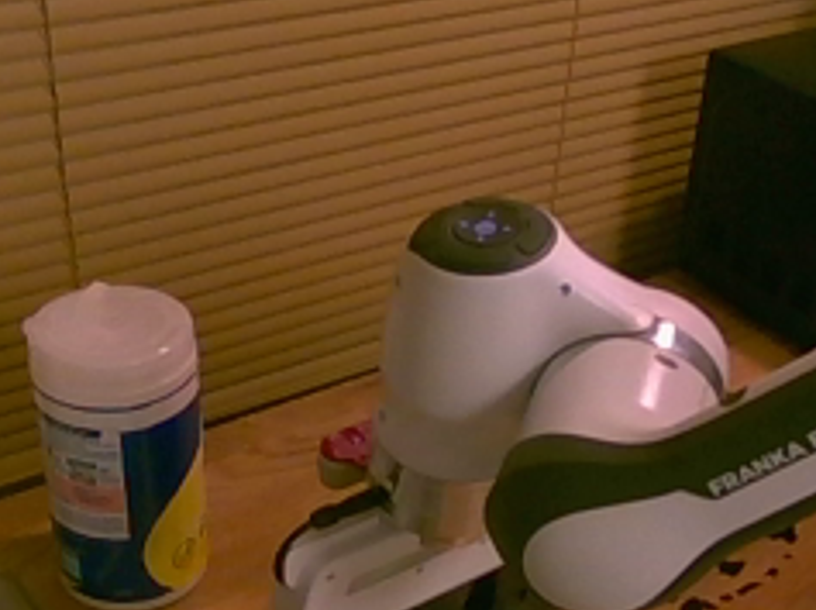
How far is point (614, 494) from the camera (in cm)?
58.9
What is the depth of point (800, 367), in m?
0.567
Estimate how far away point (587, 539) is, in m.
0.597
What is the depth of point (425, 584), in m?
0.793
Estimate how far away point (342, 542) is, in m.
0.734
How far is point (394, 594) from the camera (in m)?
0.780
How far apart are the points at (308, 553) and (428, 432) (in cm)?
9.8
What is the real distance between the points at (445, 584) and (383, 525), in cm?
7.7
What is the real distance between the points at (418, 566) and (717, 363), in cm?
21.3
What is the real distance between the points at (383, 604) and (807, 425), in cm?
31.1
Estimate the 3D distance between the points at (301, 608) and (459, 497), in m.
0.109
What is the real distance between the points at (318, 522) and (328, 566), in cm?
2.6
